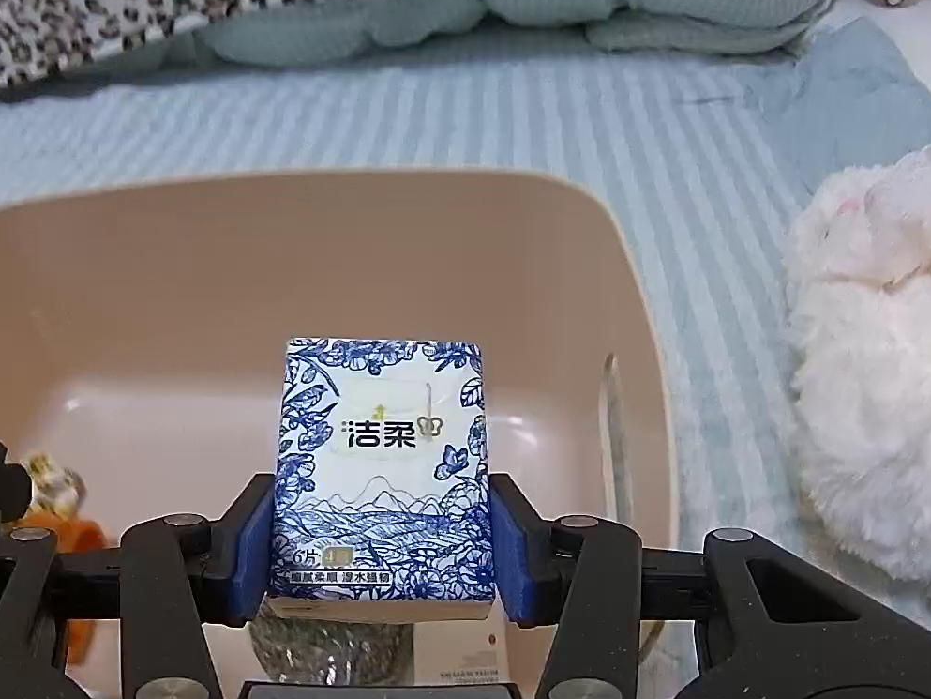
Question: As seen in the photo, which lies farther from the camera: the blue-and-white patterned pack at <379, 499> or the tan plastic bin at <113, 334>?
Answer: The tan plastic bin.

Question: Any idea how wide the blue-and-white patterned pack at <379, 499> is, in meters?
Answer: 0.039 meters.

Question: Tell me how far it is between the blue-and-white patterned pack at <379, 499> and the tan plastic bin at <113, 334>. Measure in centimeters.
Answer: 24.0 centimeters.

